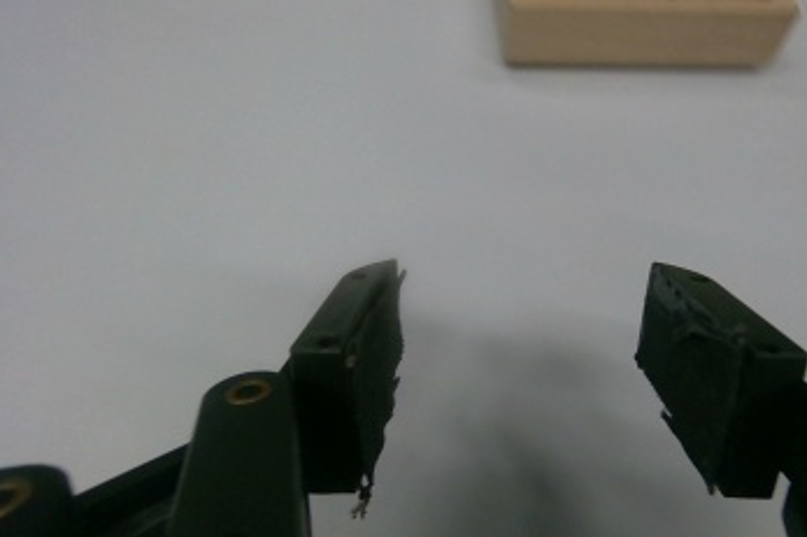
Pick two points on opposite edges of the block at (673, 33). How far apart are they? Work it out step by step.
Actual size ~ 12.0 cm
Opposite edges: (501, 33), (787, 33)
Size in pixels = 787 - 501 = 286 px
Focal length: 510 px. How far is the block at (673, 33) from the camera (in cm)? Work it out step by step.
Distance from the camera = focal length * actual size / size in pixels = 510 * 12.0 / 286 = 21.4 cm
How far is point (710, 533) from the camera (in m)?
0.119
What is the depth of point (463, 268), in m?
0.160
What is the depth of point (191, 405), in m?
0.130
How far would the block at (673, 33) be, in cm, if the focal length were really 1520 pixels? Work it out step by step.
Distance from the camera = focal length * actual size / size in pixels = 1520 * 12.0 / 286 = 63.8 cm
